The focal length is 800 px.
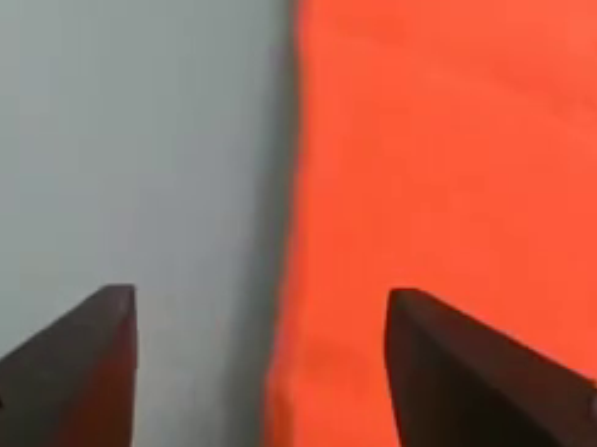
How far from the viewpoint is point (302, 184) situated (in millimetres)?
171

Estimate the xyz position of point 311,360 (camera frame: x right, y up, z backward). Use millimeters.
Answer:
(2, -26, -152)

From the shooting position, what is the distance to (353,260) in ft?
0.550

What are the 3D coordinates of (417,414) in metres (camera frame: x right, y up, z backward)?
(0.013, -0.022, -0.097)

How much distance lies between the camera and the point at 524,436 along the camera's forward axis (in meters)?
0.073

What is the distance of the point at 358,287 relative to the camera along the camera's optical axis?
6.50 inches

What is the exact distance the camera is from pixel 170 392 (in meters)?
0.137

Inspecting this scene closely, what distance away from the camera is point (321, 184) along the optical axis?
0.173m

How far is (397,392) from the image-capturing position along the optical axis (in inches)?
4.04

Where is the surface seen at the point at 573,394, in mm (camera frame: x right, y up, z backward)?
(25, -15, -77)

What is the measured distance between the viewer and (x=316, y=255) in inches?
6.46

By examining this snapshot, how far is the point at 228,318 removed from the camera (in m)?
0.148
